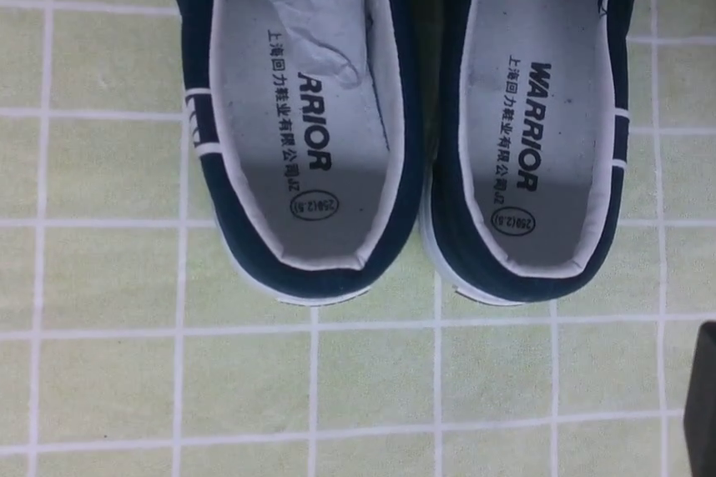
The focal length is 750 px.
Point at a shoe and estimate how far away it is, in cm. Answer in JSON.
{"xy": [297, 46], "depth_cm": 26.1}
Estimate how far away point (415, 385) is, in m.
0.298
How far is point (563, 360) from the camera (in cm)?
31.2
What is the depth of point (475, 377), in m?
0.303
